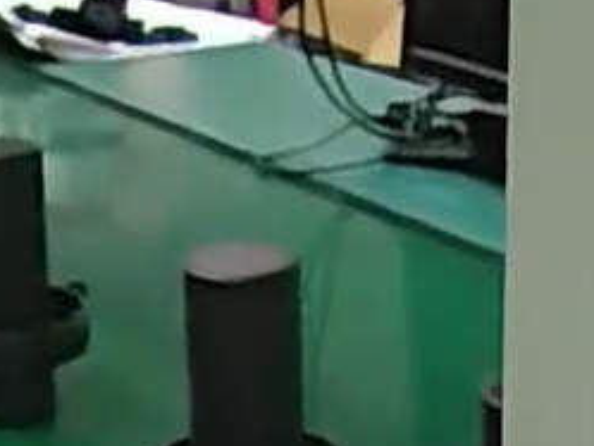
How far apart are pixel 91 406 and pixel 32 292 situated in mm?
108

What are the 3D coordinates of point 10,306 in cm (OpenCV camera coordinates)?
(-17.3, 5.0, 100.2)

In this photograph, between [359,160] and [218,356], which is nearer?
[218,356]

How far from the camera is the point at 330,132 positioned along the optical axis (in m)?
1.608

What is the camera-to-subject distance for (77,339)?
1.005 m

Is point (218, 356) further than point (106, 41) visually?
No

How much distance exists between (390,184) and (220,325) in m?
0.760

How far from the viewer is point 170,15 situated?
7.359 ft

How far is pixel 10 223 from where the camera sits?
97.7cm

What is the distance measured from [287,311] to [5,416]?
0.956ft

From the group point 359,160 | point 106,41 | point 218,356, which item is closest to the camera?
point 218,356

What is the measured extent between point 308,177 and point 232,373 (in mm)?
743

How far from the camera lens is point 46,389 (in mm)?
964

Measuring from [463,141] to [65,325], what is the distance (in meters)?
0.655

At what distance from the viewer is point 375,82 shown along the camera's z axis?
1913 mm

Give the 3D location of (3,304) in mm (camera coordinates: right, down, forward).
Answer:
(-177, 49, 1002)

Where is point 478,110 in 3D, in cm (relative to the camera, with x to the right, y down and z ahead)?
(17.9, -11.1, 161.6)

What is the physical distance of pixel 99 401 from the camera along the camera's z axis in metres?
1.074

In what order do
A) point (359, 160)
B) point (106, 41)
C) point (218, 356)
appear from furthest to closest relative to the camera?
point (106, 41)
point (359, 160)
point (218, 356)

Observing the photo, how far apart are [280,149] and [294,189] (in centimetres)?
6.5

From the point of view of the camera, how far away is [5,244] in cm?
98.6

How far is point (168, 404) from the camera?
108.3 centimetres
